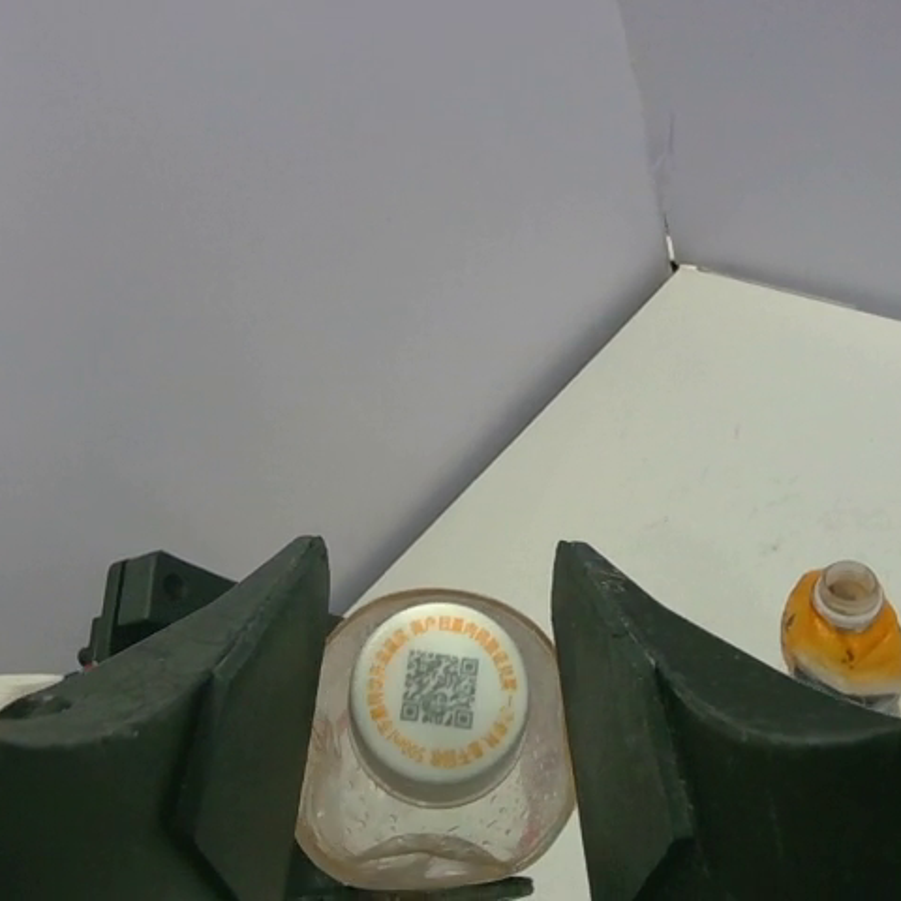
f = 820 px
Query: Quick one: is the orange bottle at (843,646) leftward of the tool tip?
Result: no
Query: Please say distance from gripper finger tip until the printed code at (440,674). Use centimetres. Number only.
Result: 2.5
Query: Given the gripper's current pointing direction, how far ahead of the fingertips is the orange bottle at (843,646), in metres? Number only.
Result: 0.104
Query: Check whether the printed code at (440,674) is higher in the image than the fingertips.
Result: no
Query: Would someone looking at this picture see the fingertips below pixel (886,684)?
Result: no
